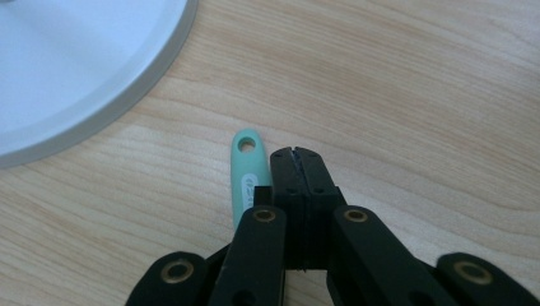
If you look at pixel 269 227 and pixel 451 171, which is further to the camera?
pixel 451 171

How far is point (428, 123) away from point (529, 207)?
0.052 m

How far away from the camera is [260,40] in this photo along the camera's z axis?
15.2cm

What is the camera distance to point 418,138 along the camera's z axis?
12.8 cm

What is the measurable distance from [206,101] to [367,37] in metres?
0.092

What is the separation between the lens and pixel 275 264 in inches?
2.14

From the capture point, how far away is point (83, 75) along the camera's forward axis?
139 mm

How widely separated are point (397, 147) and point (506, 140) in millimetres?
49

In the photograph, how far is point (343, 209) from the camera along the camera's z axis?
0.074 metres

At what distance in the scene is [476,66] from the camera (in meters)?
0.139

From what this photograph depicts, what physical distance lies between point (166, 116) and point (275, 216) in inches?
3.67

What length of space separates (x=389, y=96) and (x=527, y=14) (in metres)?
0.093

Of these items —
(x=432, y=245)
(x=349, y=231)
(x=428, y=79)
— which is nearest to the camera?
(x=349, y=231)

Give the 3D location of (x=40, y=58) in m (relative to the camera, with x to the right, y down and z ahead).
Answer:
(-0.120, -0.049, 0.143)

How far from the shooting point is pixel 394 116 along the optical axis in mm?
133

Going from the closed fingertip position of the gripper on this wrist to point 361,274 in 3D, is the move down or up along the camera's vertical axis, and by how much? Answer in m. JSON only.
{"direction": "down", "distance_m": 0.018}

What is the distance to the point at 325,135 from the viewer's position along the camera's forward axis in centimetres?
13.1

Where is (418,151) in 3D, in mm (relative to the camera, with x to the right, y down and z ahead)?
(68, -1, 126)

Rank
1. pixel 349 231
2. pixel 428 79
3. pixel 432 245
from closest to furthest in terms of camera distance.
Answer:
pixel 349 231, pixel 432 245, pixel 428 79

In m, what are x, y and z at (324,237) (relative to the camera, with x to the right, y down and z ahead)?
(0.015, 0.024, 0.078)

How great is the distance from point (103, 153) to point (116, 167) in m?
0.011

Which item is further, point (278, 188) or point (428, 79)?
point (428, 79)

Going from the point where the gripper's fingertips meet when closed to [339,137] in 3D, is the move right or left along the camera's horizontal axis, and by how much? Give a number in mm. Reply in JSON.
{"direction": "right", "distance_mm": 24}

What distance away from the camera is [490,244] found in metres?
0.112

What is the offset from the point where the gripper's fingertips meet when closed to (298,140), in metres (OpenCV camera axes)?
(0.005, -0.012, 0.019)

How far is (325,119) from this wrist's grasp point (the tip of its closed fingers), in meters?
0.036

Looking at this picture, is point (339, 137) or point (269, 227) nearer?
point (269, 227)
